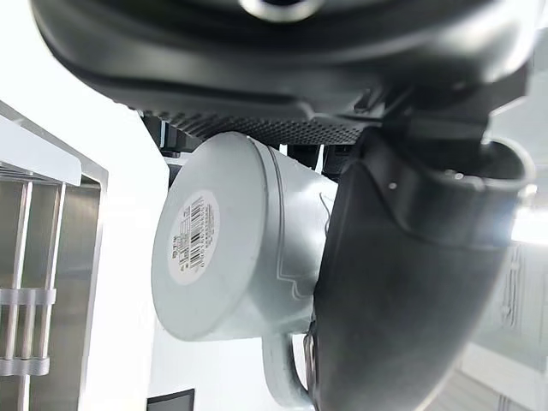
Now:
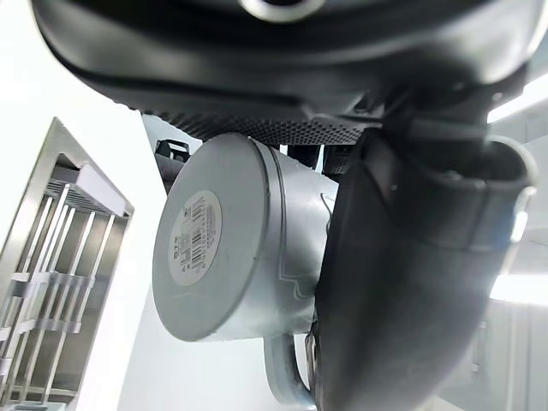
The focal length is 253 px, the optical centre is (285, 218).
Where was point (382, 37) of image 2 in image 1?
on the gripper
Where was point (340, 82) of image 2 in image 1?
on the gripper
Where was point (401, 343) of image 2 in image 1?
on the gripper
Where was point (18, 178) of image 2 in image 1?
out of view
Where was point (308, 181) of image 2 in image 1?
moved
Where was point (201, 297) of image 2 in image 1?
moved
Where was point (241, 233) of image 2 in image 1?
moved
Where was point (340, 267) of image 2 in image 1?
on the gripper
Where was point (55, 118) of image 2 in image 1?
out of view
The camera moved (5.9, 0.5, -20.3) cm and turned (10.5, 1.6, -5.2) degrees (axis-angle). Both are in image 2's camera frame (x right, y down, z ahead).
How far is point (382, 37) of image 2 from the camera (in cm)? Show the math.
Match in image 1: it moves with the camera, so can't triangulate
Depth ≈ 4.1 cm
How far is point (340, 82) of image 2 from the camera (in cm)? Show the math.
Match in image 1: it moves with the camera, so can't triangulate
Depth ≈ 4.8 cm
